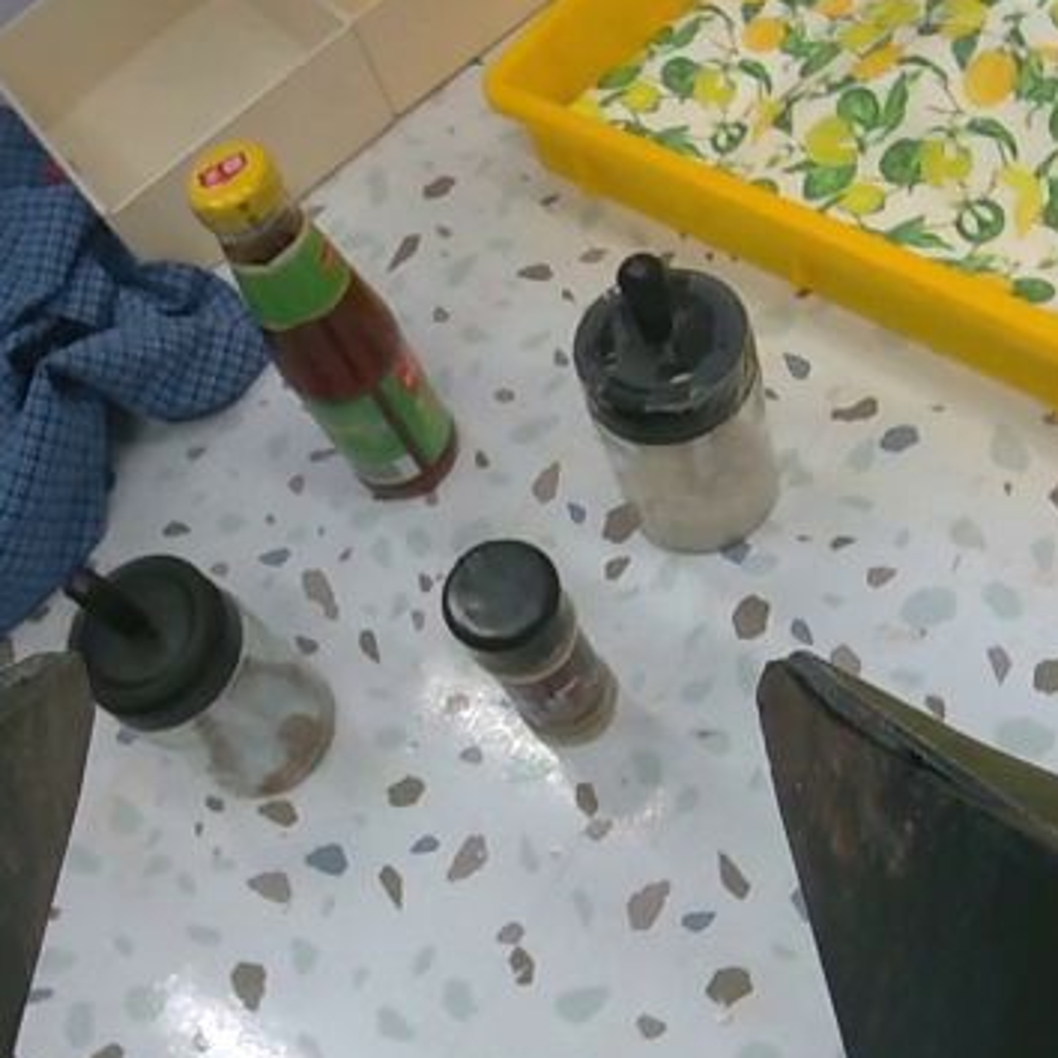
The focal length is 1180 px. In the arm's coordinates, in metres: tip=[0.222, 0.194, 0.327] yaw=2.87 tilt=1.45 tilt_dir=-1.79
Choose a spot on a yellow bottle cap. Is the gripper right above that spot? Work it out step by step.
Yellow bottle cap: at (237, 189)
Going straight down, the gripper lands at: (736, 1050)
Error right in the picture ~ -0.109 m
Error up in the picture ~ 0.248 m
Picture right, in the arm's axes = (cos(yaw), sin(yaw)) = (cos(2.87), sin(2.87)) = (-0.963, 0.268)
Picture up, in the arm's axes = (-sin(yaw), cos(yaw)) = (-0.268, -0.963)
Move = error right * picture right + error up * picture up = -0.109 * (-0.963, 0.268) + 0.248 * (-0.268, -0.963) = (0.039, -0.268) m
New position = tip + move = (0.222, 0.194) + (0.039, -0.268) = (0.261, -0.074) m
Length of the move = sqrt(0.039**2 + (-0.268)**2) = 0.271 m
Lined up (within 0.02 m)? 0.271 >= 0.02, so no
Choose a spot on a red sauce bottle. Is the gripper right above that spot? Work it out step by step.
Red sauce bottle: at (336, 342)
Going straight down, the gripper lands at: (736, 1050)
Error right in the picture ~ -0.106 m
Error up in the picture ~ 0.243 m
Picture right, in the arm's axes = (cos(yaw), sin(yaw)) = (cos(2.87), sin(2.87)) = (-0.963, 0.268)
Picture up, in the arm's axes = (-sin(yaw), cos(yaw)) = (-0.268, -0.963)
Move = error right * picture right + error up * picture up = -0.106 * (-0.963, 0.268) + 0.243 * (-0.268, -0.963) = (0.037, -0.262) m
New position = tip + move = (0.222, 0.194) + (0.037, -0.262) = (0.259, -0.068) m
Length of the move = sqrt(0.037**2 + (-0.262)**2) = 0.265 m
Lined up (within 0.02 m)? 0.265 >= 0.02, so no
